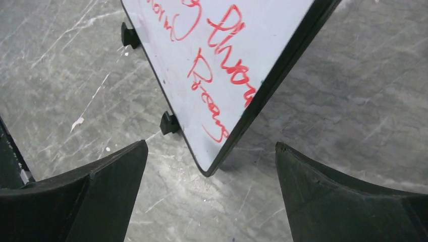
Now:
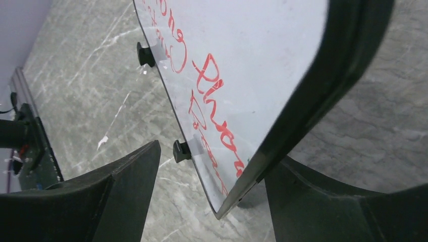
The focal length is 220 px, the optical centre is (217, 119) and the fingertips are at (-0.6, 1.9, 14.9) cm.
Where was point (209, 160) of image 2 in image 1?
[208, 113]
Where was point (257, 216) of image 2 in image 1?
[240, 176]
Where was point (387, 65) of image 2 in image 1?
[343, 49]
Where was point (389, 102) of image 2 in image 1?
[344, 77]
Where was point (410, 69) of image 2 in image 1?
[358, 52]
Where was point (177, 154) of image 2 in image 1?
[166, 125]
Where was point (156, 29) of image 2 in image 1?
[153, 5]
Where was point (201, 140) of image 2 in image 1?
[200, 97]
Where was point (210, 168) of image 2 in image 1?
[206, 123]
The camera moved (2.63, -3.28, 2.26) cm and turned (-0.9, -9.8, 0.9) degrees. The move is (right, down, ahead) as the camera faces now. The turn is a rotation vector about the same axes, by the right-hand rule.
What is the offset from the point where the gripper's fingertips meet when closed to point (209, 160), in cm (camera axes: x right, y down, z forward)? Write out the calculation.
Match in image 1: (208, 113)
Lens distortion: small
Without the rotation = (208, 113) rotated by (0.9, 9.8, -0.9) degrees = (246, 109)
Parallax in y = 109 − 160 = -51 px
Pixels from centre = 109 − 119 = -10 px
Depth = (focal length × move down − pixels from centre × move ahead) ÷ parallax = (220 × (-3.28) − (-10) × 2.26) ÷ (-51) = (-721.6 − (-22.6)) ÷ (-51) = -699 ÷ (-51) = 13.7 cm
Right of the camera = (x − centre x) × depth ÷ focal length = (209 − 217) × 13.7 ÷ 220 = -0.5 cm
Down from the camera = (y − centre y) × depth ÷ focal length = (160 − 119) × 13.7 ÷ 220 = 2.6 cm
From the fingertips = (right, down, depth) − fingertips = (-0.5, 2.6, 13.7) − (-0.6, 1.9, 14.9) = (0.1, 0.7, -1.2) cm
Is that point where the fingertips would close? yes
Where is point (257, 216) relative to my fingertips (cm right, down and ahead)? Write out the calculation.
Match in image 1: (240, 176)
Lens distortion: small
Without the rotation = (240, 176) rotated by (0.9, 9.8, -0.9) degrees = (280, 173)
Parallax in y = 173 − 216 = -43 px
Pixels from centre = 173 − 119 = 54 px
Depth = (focal length × move down − pixels from centre × move ahead) ÷ parallax = (220 × (-3.28) − 54 × 2.26) ÷ (-43) = (-721.6 − 122.04) ÷ (-43) = -843.64 ÷ (-43) = 19.6 cm
Right of the camera = (x − centre x) × depth ÷ focal length = (257 − 217) × 19.6 ÷ 220 = 3.6 cm
Down from the camera = (y − centre y) × depth ÷ focal length = (216 − 119) × 19.6 ÷ 220 = 8.6 cm
From the fingertips = (right, down, depth) − fingertips = (3.6, 8.6, 19.6) − (-0.6, 1.9, 14.9) = (4.2, 6.7, 4.7) cm
Is that point where the fingertips would close? no
